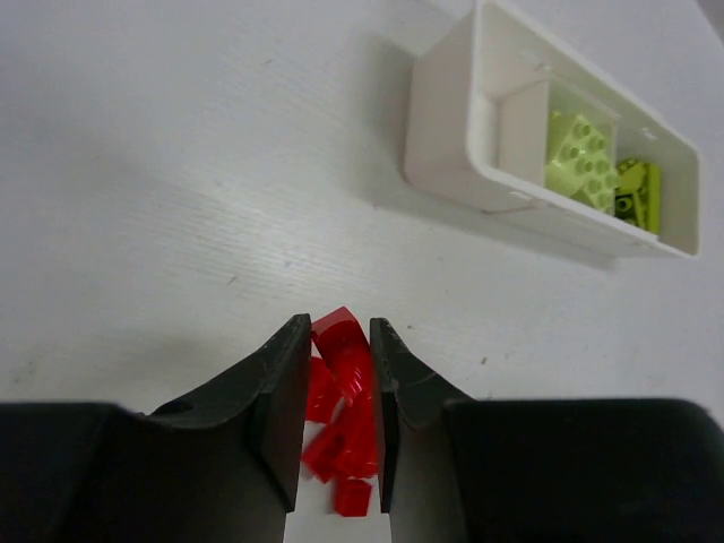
Q1. The tray at [453, 125] is less than 470 mm from camera, true? Return a boolean.
A1. true

Q2. Which is closer: the red lego at [342, 337], the surface at [544, 278]? Use a full sentence.
A2. Of the red lego at [342, 337] and the surface at [544, 278], the shallower in depth is the red lego at [342, 337].

Q3. Tell me how far it is between the surface at [708, 303] and the tray at [453, 125]. Measure in millimeters. Use a full sentence.
A3. A string stretched from the surface at [708, 303] to the tray at [453, 125] would measure 494 mm.

Q4. I'd like the distance from the camera to the surface at [681, 371]. Measure in millimeters. Use a full sentence.
A4. The z-distance from the camera to the surface at [681, 371] is 475 mm.

Q5. If I'm looking through this camera, how far away is the surface at [166, 253] (millimeters)? Use a full sentence.
A5. The camera depth at the surface at [166, 253] is 189 mm.

Q6. distance camera the surface at [708, 303]
Measure in millimeters. Use a full sentence.
A6. The estimated depth of the surface at [708, 303] from the camera is 525 mm.

Q7. What's the range from the camera to the surface at [668, 317] (millimeters)? Use a full sentence.
A7. The estimated depth of the surface at [668, 317] from the camera is 459 mm.

Q8. The surface at [463, 84] to the red lego at [342, 337], how far (millimeters)? Use a full sentence.
A8. Measured in 3D, the distance from the surface at [463, 84] to the red lego at [342, 337] is 139 mm.

